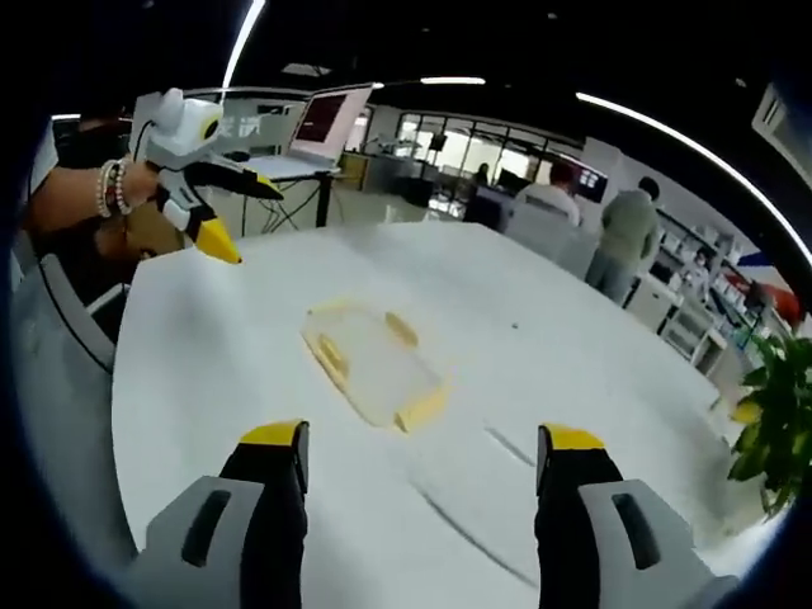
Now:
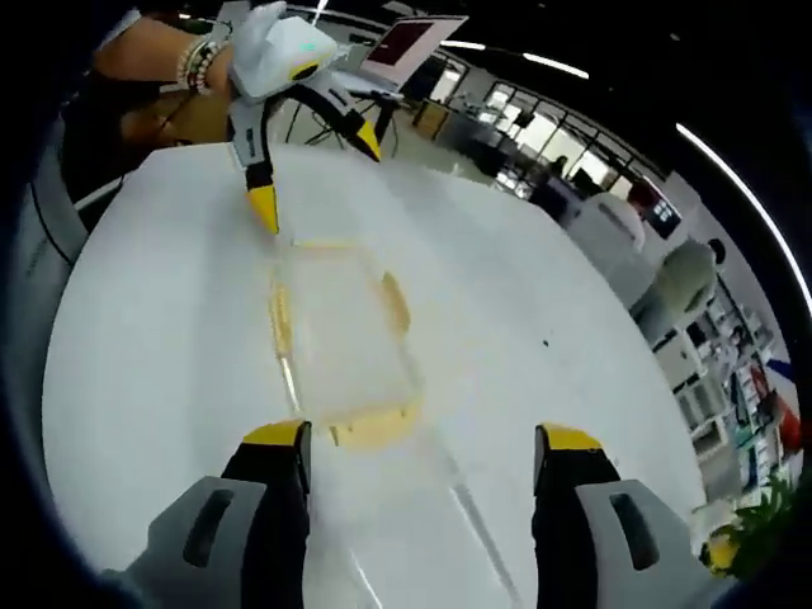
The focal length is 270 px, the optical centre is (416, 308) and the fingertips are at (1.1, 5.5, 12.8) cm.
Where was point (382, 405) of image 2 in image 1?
[419, 400]
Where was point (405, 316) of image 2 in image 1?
[412, 337]
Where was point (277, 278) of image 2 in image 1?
[311, 335]
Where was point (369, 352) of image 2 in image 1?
[397, 367]
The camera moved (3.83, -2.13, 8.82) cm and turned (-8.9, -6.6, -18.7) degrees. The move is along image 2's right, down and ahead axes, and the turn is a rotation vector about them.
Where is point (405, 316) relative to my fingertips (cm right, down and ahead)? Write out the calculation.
Match in image 1: (412, 337)
Lens distortion: small
Corrected for the turn = (412, 337) rotated by (8.9, 6.6, 18.7) degrees = (440, 298)
Disparity in x = 440 − 405 = 35 px
Pixels from centre = 440 − 416 = 24 px
Depth = (focal length × move right − pixels from centre × move ahead) / disparity = (270 × 3.83 − 24 × 8.82) / 35 = (1034.1 − 211.68) / 35 = 822.42 / 35 = 23.5 cm
Right of the camera = (x − centre x) × depth / focal length = (405 − 416) × 23.5 / 270 = -1.0 cm
Down from the camera = (y − centre y) × depth / focal length = (316 − 308) × 23.5 / 270 = 0.7 cm
From the fingertips = (right, down, depth) − fingertips = (-1.0, 0.7, 23.5) − (1.1, 5.5, 12.8) = (-2.1, -4.8, 10.7) cm
Between the fingers? no
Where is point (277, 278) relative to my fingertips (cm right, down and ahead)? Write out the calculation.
Match in image 1: (311, 335)
Lens distortion: too large to triangulate
Depth by eye ≈ 22.5 cm
Right of the camera ≈ -13.0 cm
Down from the camera ≈ -2.8 cm
From the fingertips = (right, down, depth) − fingertips = (-13.0, -2.8, 22.5) − (1.1, 5.5, 12.8) = (-14.1, -8.3, 9.7) cm
Between the fingers? no
